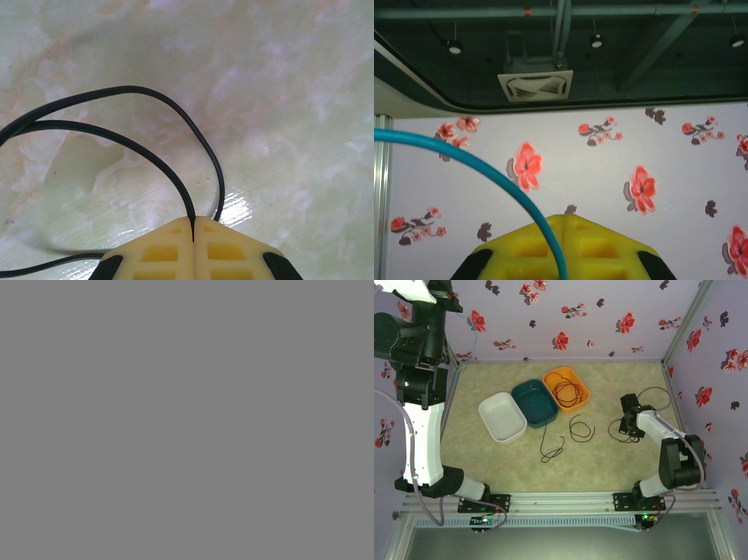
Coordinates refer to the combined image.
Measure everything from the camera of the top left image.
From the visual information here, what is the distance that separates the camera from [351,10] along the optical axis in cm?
13.3

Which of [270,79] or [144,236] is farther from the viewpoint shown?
[270,79]

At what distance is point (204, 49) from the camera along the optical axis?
12.5 cm

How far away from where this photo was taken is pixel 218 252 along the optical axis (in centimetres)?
7.3

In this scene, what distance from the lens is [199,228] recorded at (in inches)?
3.15

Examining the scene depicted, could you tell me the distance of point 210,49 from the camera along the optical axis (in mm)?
126

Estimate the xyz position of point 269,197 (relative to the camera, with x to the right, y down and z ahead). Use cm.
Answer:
(5.1, 3.6, 14.3)

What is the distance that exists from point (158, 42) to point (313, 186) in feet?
0.423

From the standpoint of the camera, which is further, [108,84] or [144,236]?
[108,84]

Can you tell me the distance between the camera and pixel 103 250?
133mm

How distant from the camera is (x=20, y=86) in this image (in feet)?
0.380

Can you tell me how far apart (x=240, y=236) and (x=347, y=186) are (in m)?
0.117

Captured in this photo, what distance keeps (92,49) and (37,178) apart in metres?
0.076

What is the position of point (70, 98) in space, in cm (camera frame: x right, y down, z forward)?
(-6.1, -2.2, 11.6)

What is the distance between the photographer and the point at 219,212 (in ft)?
0.456
